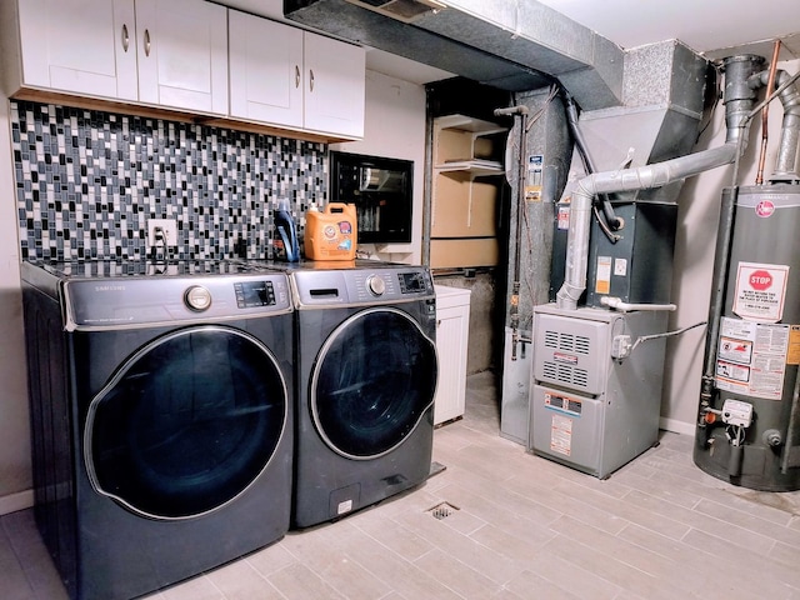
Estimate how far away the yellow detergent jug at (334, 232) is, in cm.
271.9
